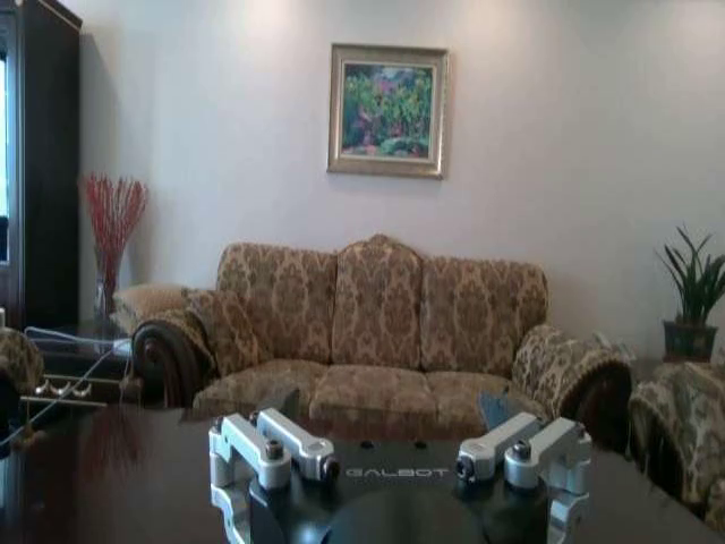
(1) Quick one: pixel (125, 24) nearer the lens than pixel (134, 371)? Write 1 for yes and 0 for no.
Solution: 0
(2) Pixel (650, 27) is how far from the camera? Use meters. Round it.
Solution: 2.5 m
(3) How much distance separates the camera from pixel (356, 206)? Use meters. Round it.
Solution: 2.6 m
(4) In the actual world, pixel (134, 371) is how far from pixel (650, 27)? Use meters. Round it.
Solution: 3.5 m
(5) Say the depth of pixel (171, 202). Use meters. Round it.
Solution: 2.6 m
(6) How far does the camera sit from pixel (419, 304)? Use meters. Round it.
Solution: 2.3 m
(7) Report the depth value at pixel (231, 255). Use meters. Round it.
Solution: 2.3 m
